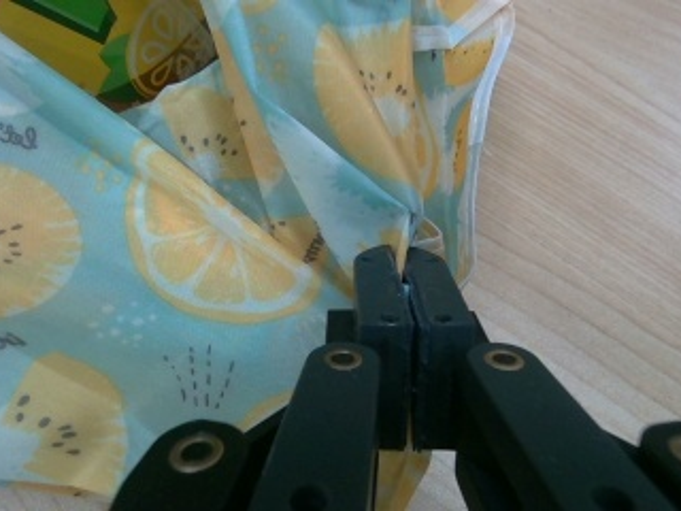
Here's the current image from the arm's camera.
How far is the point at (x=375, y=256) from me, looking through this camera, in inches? 3.9 in
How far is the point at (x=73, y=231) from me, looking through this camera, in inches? 4.6 in
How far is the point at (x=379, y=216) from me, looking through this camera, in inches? 4.5 in
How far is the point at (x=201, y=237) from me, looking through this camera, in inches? 4.9 in
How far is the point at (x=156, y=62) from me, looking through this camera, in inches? 5.7 in
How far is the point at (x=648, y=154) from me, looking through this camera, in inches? 6.5 in
